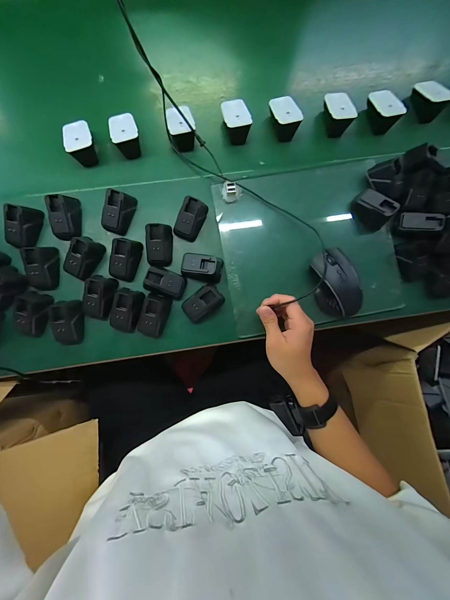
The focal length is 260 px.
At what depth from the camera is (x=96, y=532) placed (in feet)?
0.751

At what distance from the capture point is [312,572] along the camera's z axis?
194 mm

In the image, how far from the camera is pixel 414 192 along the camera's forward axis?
1.481 ft

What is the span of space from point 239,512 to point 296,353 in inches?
7.90

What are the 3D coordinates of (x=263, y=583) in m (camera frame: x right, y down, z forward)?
(0.029, 0.210, 0.190)

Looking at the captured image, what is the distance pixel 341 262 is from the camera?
413 mm

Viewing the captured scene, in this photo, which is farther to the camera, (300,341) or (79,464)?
(79,464)

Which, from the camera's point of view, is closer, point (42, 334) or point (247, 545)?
point (247, 545)

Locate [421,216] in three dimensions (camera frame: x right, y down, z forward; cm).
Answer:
(34.0, -14.5, 44.2)

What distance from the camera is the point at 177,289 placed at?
1.386ft

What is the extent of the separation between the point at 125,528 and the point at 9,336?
367mm

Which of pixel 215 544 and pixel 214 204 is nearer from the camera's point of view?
pixel 215 544

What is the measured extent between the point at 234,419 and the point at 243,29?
818mm

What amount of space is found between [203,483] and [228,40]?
85.7 cm

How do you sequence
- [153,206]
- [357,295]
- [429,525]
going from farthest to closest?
[153,206], [357,295], [429,525]

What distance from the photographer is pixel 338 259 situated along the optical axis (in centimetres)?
41.5

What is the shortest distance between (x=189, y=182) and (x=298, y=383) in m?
0.387

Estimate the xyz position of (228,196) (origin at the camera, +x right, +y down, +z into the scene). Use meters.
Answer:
(0.005, -0.181, 0.445)

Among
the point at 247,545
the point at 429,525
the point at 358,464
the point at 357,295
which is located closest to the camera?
the point at 247,545

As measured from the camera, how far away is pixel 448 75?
506 millimetres

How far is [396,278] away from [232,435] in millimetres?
393

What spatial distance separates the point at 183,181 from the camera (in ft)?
1.518

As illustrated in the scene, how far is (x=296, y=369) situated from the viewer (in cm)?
38.4
